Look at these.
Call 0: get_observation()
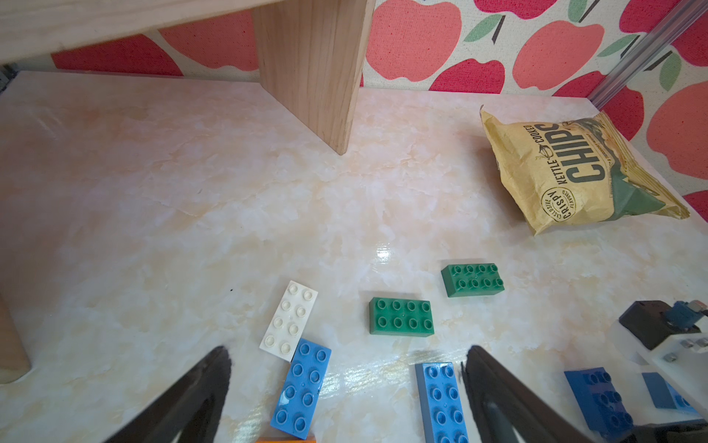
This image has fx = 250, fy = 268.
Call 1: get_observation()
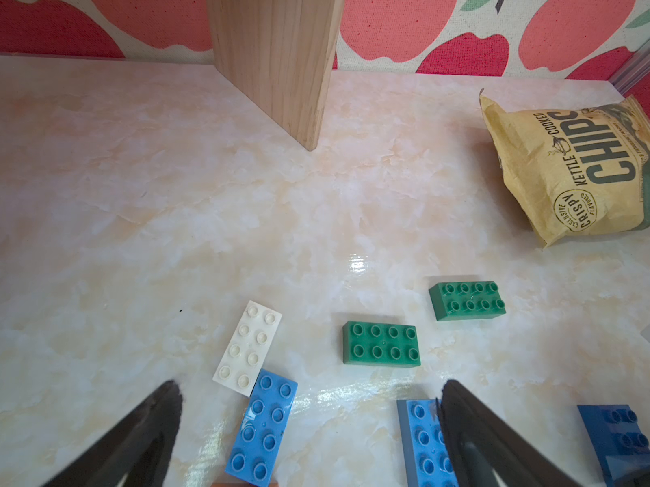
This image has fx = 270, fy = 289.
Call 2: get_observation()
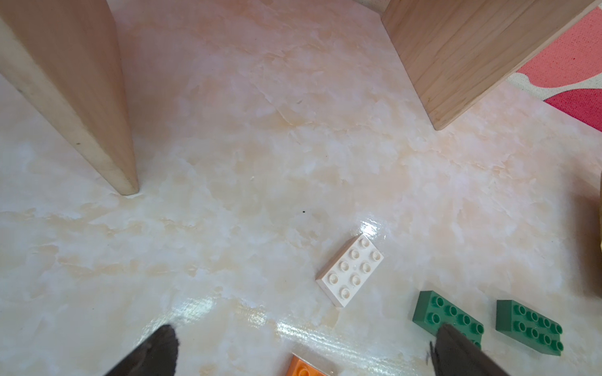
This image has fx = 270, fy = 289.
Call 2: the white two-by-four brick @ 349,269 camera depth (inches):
10
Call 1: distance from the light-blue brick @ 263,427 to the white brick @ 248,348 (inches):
2
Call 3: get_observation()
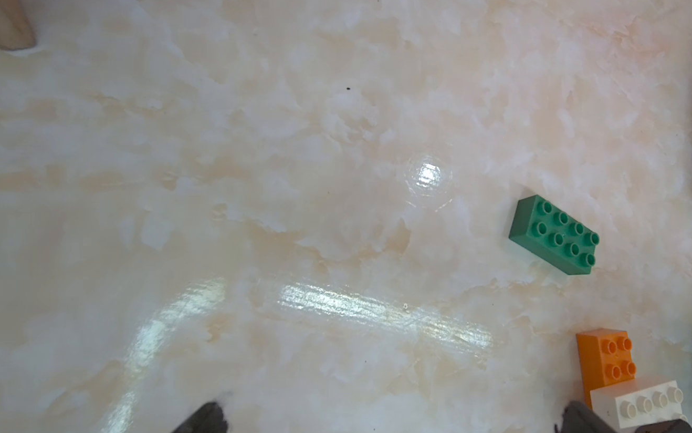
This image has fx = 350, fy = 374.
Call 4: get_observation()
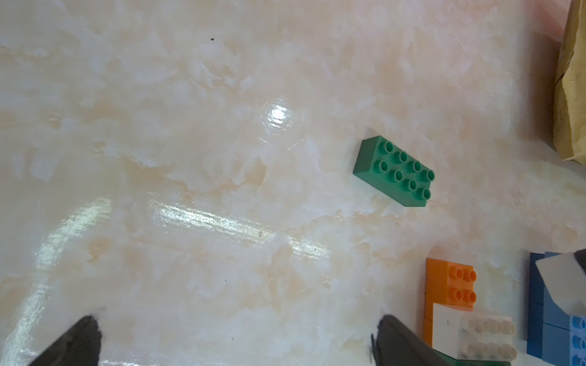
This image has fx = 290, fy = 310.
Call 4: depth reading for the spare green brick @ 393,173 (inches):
10
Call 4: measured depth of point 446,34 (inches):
13
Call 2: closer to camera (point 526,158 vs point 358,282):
point 358,282
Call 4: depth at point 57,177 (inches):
6
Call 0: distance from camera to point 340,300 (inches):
11
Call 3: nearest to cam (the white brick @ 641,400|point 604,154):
white brick @ 641,400
